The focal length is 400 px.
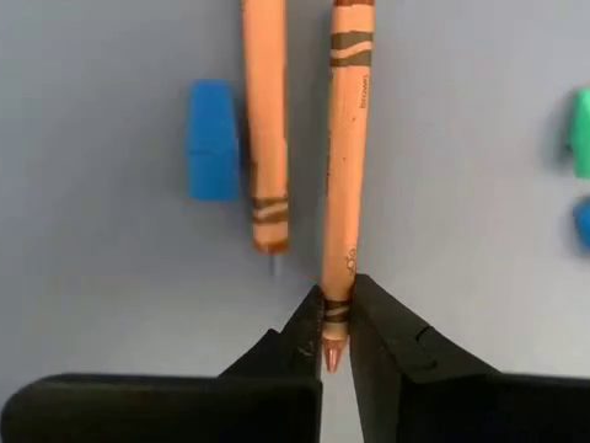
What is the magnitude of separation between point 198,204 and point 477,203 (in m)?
0.083

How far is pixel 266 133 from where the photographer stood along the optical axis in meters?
0.090

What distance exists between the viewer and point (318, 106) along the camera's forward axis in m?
0.097

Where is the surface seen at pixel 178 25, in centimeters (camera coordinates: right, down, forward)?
(-2.4, -4.1, 8.1)

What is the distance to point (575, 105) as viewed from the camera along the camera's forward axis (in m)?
0.117

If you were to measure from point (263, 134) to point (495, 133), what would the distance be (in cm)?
6.9

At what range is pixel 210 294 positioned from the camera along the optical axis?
0.108m

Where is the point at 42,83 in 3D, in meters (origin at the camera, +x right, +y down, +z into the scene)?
(-0.051, -0.028, 0.079)

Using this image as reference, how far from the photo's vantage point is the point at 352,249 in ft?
0.318

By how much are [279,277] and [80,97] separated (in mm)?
66

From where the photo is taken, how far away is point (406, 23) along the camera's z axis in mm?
95

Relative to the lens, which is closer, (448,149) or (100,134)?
(100,134)

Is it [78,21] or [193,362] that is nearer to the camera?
[78,21]

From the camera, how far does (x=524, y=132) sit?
118mm

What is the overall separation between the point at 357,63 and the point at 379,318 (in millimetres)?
52

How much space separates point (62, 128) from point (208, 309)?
58mm

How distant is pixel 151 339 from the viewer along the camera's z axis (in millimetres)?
108

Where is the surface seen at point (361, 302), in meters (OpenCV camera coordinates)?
(0.014, 0.017, 0.087)

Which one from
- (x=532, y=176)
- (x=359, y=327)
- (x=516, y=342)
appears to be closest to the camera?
(x=359, y=327)

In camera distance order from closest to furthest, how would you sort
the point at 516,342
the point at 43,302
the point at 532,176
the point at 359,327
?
the point at 359,327 < the point at 43,302 < the point at 532,176 < the point at 516,342

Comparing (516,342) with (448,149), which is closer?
(448,149)

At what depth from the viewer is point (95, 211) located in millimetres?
91

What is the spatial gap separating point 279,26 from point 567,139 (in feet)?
0.311
